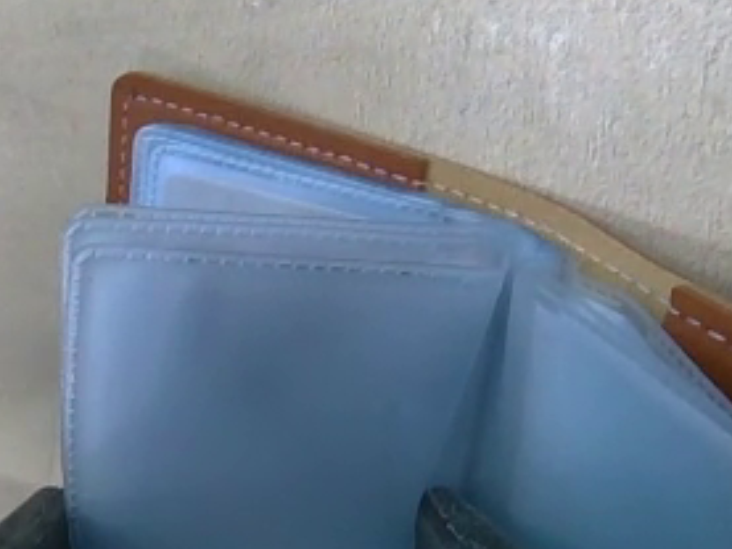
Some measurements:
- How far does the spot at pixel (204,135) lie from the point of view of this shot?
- around 6.6 in
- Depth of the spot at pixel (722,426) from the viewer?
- around 4.4 in
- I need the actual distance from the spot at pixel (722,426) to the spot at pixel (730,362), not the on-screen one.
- around 0.3 in
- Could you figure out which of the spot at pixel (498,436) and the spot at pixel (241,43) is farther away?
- the spot at pixel (241,43)
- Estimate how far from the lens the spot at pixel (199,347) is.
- around 5.1 in
